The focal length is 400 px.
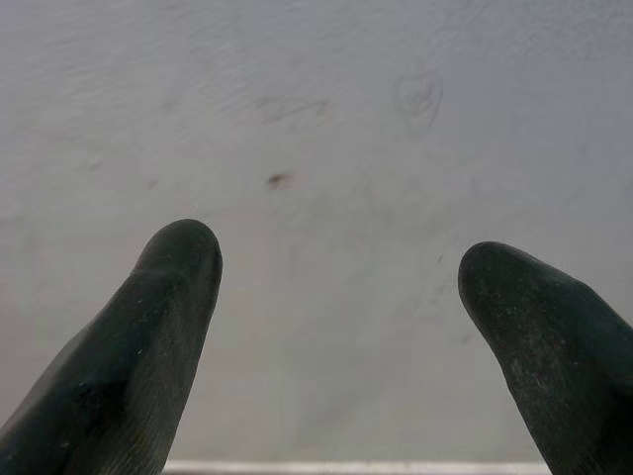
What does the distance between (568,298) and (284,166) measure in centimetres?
23.4

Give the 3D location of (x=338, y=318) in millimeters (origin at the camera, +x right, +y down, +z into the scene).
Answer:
(20, 82, 404)

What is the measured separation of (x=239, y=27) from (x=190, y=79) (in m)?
0.045

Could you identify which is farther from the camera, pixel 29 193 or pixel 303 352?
pixel 303 352

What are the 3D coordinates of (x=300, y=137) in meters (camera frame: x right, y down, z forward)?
(-0.013, -0.068, 0.271)

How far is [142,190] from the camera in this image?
302 mm

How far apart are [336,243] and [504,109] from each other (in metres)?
0.159

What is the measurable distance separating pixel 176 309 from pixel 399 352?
408mm

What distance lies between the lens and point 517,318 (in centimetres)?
7.9

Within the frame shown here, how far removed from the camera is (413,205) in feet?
1.012

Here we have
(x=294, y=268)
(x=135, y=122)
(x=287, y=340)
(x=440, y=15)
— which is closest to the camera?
(x=440, y=15)

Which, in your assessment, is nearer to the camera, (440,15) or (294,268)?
(440,15)

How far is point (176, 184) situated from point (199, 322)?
9.27 inches

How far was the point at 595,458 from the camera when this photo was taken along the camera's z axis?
6.1cm

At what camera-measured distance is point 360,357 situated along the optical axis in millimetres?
453

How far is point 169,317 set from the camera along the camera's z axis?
67 millimetres

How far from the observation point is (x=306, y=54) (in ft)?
0.771

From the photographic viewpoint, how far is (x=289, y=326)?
41.5 centimetres

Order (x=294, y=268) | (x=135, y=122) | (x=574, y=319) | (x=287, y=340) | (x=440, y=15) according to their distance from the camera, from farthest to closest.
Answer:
(x=287, y=340)
(x=294, y=268)
(x=135, y=122)
(x=440, y=15)
(x=574, y=319)

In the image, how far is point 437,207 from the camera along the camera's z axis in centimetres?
30.9

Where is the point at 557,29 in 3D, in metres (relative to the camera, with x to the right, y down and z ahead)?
(0.134, -0.117, 0.224)

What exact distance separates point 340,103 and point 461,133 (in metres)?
0.084

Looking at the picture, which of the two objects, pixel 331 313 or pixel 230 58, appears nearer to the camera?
pixel 230 58
